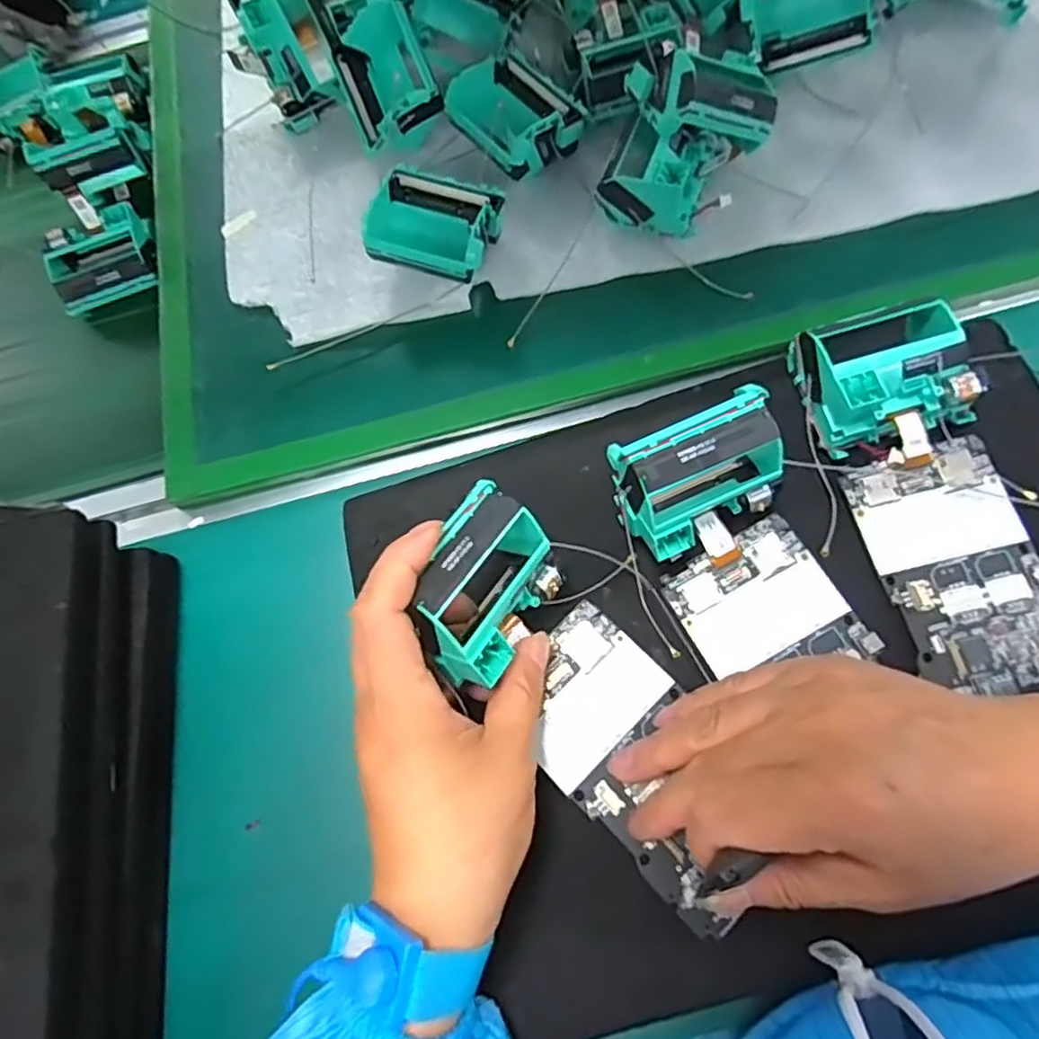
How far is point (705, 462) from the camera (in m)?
0.271
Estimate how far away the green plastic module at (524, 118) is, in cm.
42.4
